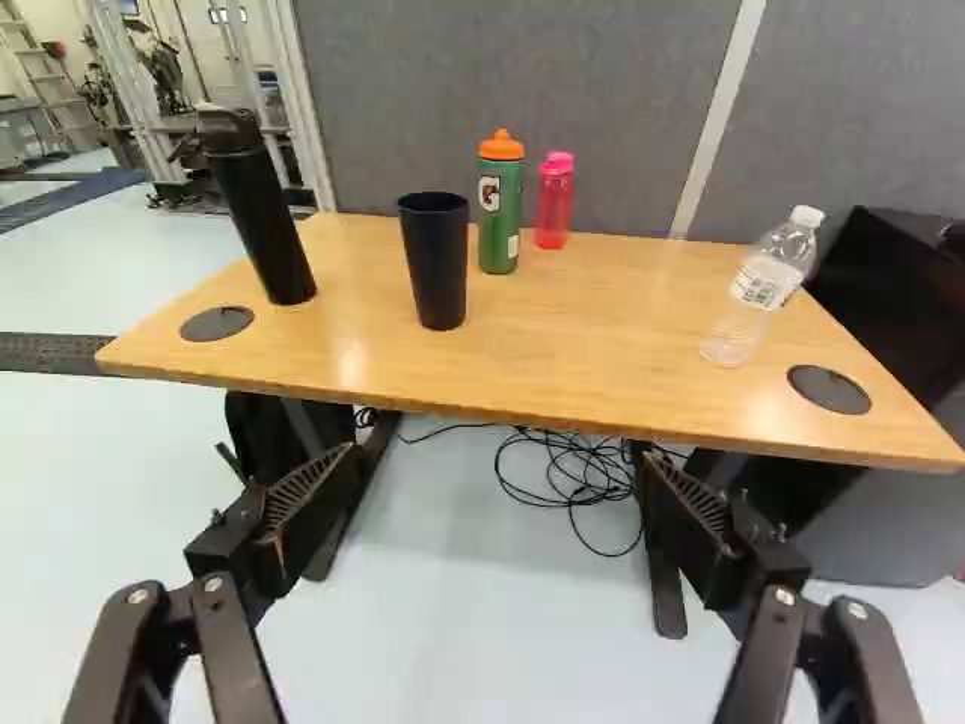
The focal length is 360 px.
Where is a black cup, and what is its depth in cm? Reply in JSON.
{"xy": [438, 264], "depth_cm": 45.8}
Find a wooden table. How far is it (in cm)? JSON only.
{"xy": [605, 338], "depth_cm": 53.0}
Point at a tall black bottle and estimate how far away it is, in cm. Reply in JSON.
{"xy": [261, 211], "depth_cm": 48.0}
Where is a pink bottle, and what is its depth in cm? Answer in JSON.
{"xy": [555, 205], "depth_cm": 71.1}
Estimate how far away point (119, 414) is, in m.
1.281
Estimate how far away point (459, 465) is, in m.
1.173
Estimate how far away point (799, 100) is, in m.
0.670
